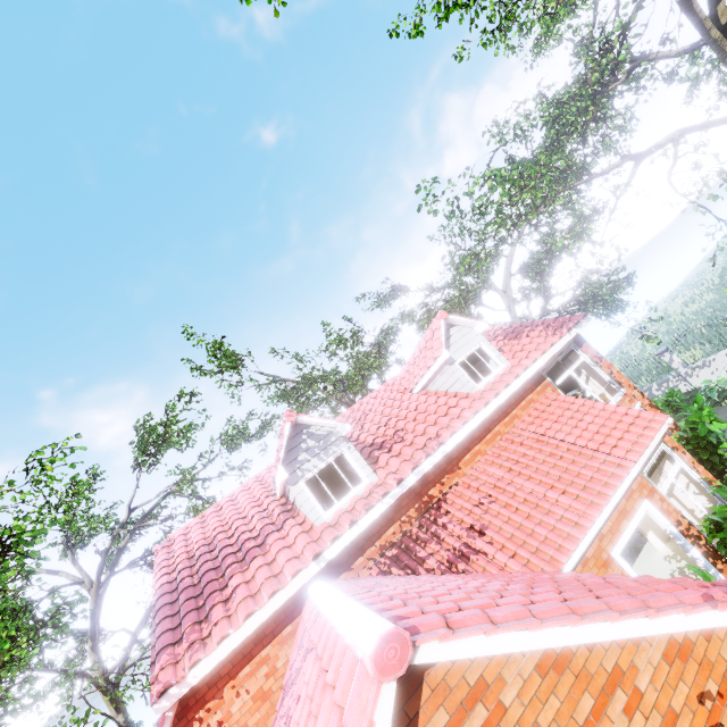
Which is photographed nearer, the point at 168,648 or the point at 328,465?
the point at 168,648

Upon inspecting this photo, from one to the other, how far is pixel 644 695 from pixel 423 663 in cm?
198

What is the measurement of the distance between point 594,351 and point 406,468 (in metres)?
8.84

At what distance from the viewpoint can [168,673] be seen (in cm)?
664

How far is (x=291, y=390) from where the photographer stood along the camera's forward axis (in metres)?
26.1

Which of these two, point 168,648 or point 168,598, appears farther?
point 168,598

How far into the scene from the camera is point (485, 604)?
353 centimetres

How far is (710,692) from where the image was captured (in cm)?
321

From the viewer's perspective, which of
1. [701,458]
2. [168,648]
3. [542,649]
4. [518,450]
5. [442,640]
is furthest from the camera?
[701,458]

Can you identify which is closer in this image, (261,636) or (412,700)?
(412,700)

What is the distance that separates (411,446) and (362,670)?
7447 millimetres

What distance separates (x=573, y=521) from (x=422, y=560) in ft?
11.0

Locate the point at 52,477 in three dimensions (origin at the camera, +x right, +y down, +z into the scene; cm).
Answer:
(-604, 222, 707)

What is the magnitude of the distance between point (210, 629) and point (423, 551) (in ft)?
15.2

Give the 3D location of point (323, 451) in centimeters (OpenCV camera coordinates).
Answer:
(-105, 230, 951)

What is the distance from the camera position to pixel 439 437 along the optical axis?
9.98 m

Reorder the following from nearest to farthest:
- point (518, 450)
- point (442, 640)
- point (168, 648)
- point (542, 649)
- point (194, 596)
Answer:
point (442, 640)
point (542, 649)
point (168, 648)
point (194, 596)
point (518, 450)

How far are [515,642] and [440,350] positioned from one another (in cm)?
906

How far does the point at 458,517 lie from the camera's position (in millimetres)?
8852

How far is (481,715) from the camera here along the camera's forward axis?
2816 mm

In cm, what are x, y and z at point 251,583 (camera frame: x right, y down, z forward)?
(-247, 485, 802)

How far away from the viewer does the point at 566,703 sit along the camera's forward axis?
2.96m

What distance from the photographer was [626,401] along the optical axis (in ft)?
40.5
